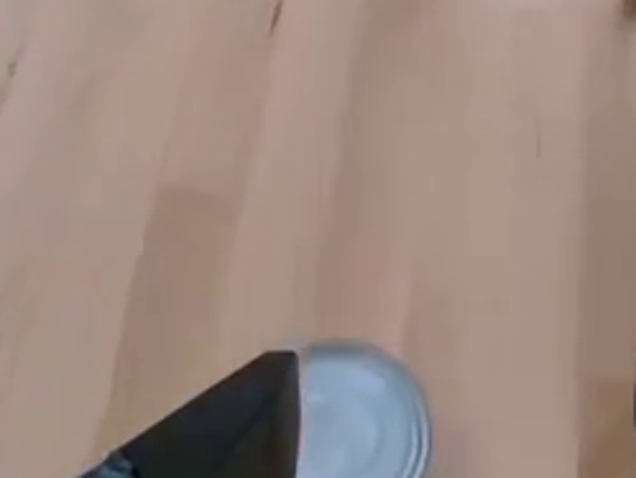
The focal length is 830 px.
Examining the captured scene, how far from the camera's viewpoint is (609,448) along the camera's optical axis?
40.9 centimetres

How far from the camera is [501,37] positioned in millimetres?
516

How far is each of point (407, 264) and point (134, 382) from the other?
0.503 feet

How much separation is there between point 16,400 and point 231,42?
23.7cm

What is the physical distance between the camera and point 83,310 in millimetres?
431

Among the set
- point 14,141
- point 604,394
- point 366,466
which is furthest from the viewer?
point 14,141

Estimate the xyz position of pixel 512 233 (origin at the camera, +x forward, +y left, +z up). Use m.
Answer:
(0.458, -0.109, 0.003)

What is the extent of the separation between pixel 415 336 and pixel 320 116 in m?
0.142

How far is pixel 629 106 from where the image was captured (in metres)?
0.498

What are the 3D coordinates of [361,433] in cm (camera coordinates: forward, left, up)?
(38.4, -2.1, -9.0)

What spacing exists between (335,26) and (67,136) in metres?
0.171

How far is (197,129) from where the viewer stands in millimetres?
479

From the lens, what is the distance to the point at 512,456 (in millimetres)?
407

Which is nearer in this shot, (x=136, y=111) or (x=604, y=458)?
(x=604, y=458)

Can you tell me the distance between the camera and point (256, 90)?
49.2 centimetres

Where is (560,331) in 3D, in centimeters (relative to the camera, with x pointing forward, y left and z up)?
(43.5, -13.0, -4.9)

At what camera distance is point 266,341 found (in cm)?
42.7

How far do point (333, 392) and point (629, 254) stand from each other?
19.1cm

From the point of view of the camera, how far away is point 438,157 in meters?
0.478

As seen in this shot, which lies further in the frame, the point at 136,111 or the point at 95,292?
the point at 136,111

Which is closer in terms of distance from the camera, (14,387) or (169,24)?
(14,387)

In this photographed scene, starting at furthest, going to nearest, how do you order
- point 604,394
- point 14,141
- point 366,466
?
point 14,141 > point 604,394 > point 366,466

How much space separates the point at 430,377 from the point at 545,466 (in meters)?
0.073
